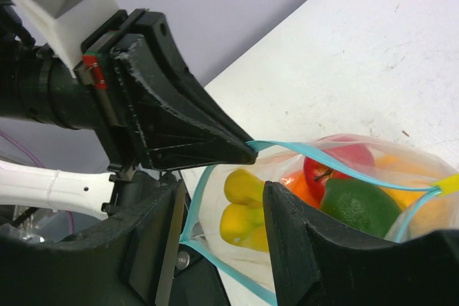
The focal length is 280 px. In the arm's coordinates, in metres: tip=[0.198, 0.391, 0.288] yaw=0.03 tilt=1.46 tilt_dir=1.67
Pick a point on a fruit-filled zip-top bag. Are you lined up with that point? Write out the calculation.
Fruit-filled zip-top bag: pixel (384, 204)
Going straight down, the gripper lands at: (336, 268)
Offset right in the image ≈ 0.075 m
Offset up in the image ≈ 0.025 m
Image right, in the arm's axes = (cos(yaw), sin(yaw)) = (cos(0.03), sin(0.03)) = (1.000, 0.030)
Image up, in the arm's axes = (-sin(yaw), cos(yaw)) = (-0.030, 1.000)
Move = offset right × image right + offset up × image up = 0.075 × (1.000, 0.030) + 0.025 × (-0.030, 1.000) = (0.074, 0.027) m
New position = tip + move = (0.198, 0.391) + (0.074, 0.027) = (0.272, 0.418) m
Length of the move = √(0.074² + 0.027²) = 0.079 m
Lined up (within 0.02 m)? 0.079 ≥ 0.02, so no
